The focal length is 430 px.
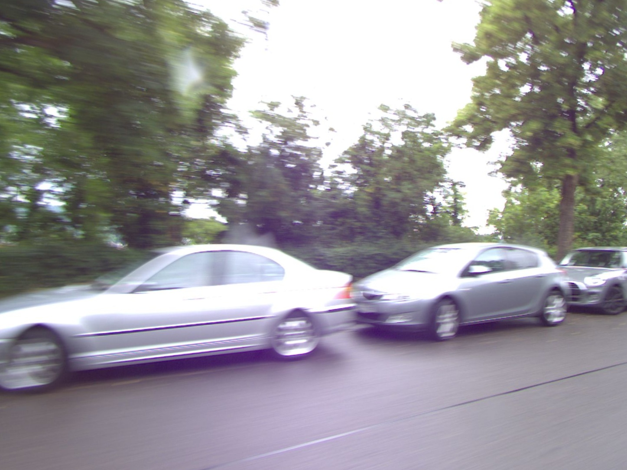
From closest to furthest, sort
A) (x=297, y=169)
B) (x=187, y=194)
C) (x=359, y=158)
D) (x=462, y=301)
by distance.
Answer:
(x=462, y=301) < (x=187, y=194) < (x=297, y=169) < (x=359, y=158)

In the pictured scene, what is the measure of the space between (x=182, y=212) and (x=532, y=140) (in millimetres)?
10098

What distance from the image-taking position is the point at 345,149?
15808mm

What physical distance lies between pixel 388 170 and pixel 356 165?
2079 mm

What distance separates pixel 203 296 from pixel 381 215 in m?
10.8

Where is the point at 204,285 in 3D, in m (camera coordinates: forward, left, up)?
(4.93, 1.25, -0.56)

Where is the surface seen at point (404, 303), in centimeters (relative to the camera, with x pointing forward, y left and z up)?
(632, -136, -98)

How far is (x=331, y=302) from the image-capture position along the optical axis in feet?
18.6

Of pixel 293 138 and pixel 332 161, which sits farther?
pixel 332 161

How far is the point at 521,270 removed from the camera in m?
7.54

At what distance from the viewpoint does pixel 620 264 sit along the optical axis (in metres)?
9.63

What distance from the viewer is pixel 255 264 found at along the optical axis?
6496 mm

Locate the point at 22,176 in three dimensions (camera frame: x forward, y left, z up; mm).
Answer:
(12061, 8123, 1577)

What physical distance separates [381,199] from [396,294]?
27.6 ft

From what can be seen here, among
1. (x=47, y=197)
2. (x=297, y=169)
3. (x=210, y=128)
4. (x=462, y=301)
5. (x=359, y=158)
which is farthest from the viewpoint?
(x=359, y=158)

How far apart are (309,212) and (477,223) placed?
53.4 ft

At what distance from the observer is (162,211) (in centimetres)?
1081

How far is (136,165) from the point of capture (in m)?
10.3

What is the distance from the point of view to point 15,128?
39.1 ft

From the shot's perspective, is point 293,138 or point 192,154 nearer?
point 192,154

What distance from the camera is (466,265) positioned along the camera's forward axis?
692 cm

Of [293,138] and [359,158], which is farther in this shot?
[359,158]

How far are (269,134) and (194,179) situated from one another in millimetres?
3749
